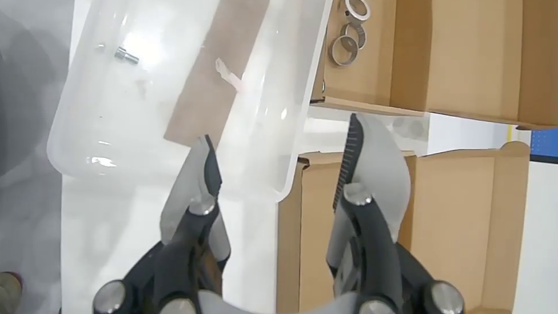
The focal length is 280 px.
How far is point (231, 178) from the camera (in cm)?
34.9
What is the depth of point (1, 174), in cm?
70.8
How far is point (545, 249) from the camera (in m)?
2.169
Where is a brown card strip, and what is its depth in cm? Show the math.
Location: (230, 34)
Edge pixels: (197, 55), (243, 73)
Span in the image = √((243 - 197)² + (73 - 55)²) = 49 px
Actual span ≈ 6.0 cm
Distance from the camera = focal length · actual span / span in the image = 280 · 6.0 / 49 = 34.3 cm
